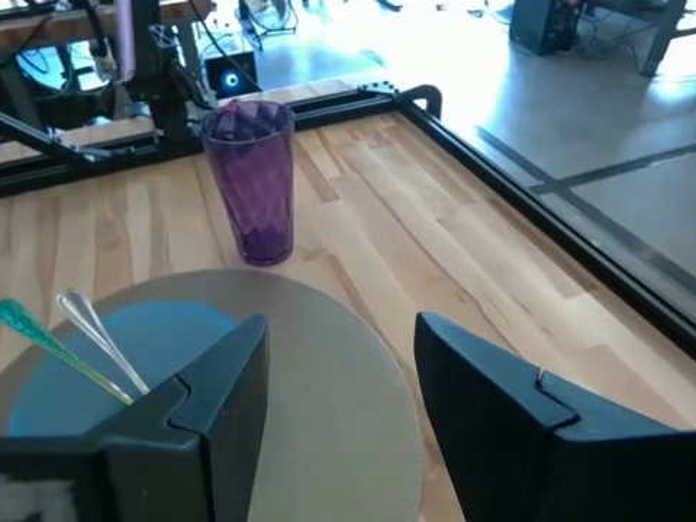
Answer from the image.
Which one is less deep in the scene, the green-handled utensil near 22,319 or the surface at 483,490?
surface at 483,490
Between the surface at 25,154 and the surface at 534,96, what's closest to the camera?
surface at 25,154
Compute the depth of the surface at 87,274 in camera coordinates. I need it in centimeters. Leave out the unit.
50.7
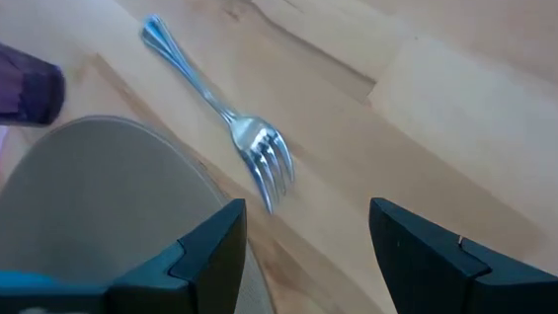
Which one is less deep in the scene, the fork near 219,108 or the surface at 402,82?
surface at 402,82
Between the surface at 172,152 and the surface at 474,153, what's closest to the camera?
surface at 474,153
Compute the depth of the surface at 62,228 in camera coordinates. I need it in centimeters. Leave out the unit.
28.0
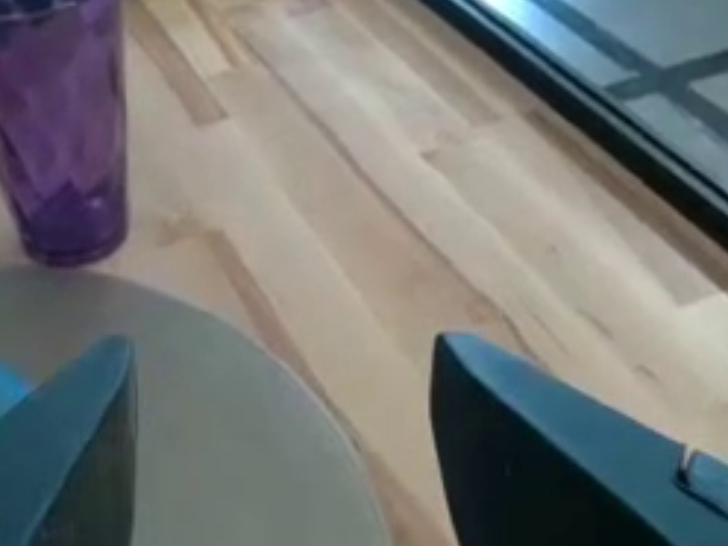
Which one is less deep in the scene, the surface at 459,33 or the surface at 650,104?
surface at 459,33
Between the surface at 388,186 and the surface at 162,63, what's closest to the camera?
surface at 388,186
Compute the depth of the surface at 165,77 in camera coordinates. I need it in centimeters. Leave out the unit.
63.3
